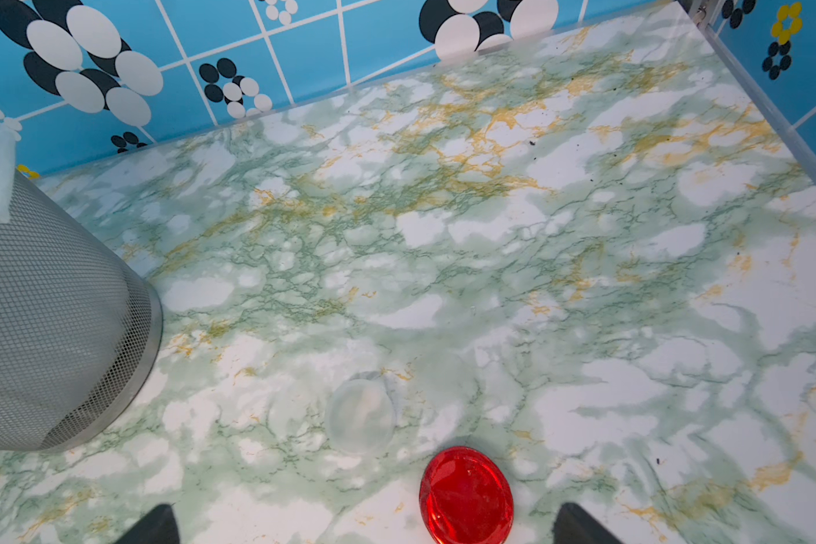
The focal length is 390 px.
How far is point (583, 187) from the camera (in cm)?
36.4
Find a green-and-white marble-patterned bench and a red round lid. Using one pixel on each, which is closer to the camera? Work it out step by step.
Green-and-white marble-patterned bench: pixel (620, 265), depth ≈ 32.2 cm
Red round lid: pixel (466, 501), depth ≈ 26.3 cm
Compare the depths: 26.3 < 32.2
Closer to the camera: red round lid
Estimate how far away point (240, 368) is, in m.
0.358
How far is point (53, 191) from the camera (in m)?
0.555
